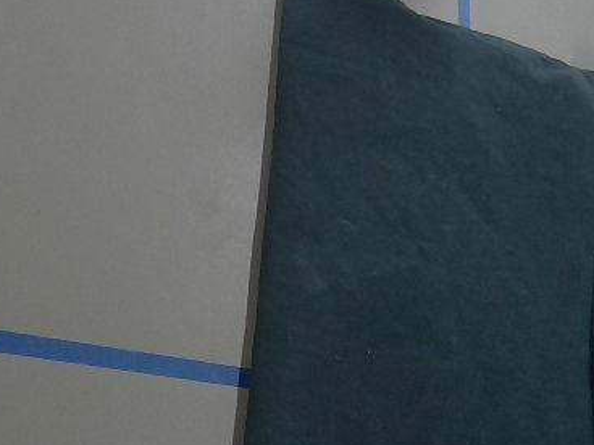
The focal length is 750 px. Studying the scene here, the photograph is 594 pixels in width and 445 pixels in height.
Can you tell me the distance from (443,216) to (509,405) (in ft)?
0.384

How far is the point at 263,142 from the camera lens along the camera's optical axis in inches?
16.90

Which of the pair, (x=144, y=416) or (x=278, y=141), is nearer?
(x=144, y=416)

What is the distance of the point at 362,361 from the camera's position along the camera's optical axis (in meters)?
0.414

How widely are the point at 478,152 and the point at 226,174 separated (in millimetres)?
182

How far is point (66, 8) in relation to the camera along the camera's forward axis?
0.399 meters

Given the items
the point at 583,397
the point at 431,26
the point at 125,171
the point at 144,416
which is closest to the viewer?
the point at 144,416

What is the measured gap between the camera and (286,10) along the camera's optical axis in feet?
1.514

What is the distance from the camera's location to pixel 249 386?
1.244 feet

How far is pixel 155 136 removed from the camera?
0.399 metres

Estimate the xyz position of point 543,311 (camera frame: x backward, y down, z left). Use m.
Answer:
(-0.486, 0.056, -0.154)

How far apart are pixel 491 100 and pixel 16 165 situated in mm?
319

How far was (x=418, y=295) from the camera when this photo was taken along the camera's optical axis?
44.5cm

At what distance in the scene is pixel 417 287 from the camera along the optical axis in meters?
0.447

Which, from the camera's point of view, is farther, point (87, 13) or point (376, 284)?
point (376, 284)

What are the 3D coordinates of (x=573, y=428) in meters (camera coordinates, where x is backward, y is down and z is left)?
(-0.468, 0.124, -0.166)

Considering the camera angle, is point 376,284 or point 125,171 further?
point 376,284

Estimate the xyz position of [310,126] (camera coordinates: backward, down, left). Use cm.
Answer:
(-44.4, -5.7, -0.8)

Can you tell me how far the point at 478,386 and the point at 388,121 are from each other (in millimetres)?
167

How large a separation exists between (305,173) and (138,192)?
10.1cm

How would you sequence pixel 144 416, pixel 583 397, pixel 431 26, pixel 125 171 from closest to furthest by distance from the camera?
1. pixel 144 416
2. pixel 125 171
3. pixel 583 397
4. pixel 431 26

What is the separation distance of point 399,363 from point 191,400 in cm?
12.4

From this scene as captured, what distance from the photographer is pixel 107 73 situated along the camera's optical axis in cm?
39.8
